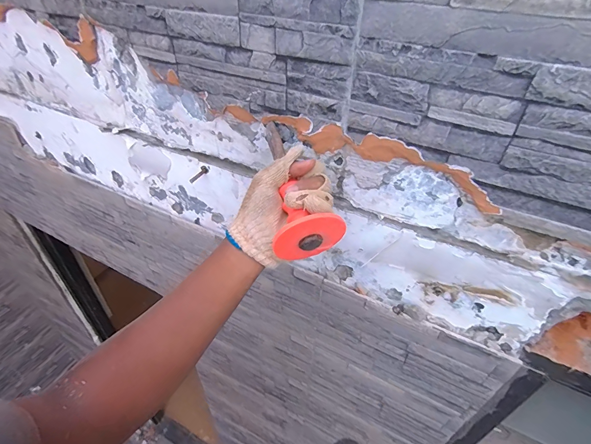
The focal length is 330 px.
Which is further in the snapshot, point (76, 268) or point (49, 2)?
point (76, 268)

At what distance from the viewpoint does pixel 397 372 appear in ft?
1.87

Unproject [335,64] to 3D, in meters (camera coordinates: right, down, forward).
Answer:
(0.041, -0.161, 0.339)

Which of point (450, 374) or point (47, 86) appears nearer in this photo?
point (450, 374)

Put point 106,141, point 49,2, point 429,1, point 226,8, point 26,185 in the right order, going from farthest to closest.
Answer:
point 26,185 → point 106,141 → point 49,2 → point 226,8 → point 429,1

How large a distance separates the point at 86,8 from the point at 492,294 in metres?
0.66

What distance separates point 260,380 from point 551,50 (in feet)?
2.95

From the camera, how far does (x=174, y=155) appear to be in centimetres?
55.5

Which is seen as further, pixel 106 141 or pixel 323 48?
pixel 106 141

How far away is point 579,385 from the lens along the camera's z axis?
1.404 ft

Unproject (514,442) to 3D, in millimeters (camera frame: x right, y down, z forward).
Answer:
(427, 429, 641)

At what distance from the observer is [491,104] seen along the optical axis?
29.4cm

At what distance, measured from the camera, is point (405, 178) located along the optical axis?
38.2 cm

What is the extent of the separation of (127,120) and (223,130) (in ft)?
0.69

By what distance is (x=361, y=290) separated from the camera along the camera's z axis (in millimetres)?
513

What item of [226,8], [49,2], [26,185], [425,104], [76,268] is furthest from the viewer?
[76,268]

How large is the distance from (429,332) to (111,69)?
0.63m

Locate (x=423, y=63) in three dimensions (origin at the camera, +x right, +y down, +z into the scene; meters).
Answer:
(0.117, -0.144, 0.301)

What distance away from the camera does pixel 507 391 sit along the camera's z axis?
19.22 inches

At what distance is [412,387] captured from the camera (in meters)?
0.58

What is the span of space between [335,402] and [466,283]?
497mm

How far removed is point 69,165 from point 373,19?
0.75 metres

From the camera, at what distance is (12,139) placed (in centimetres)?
79.0
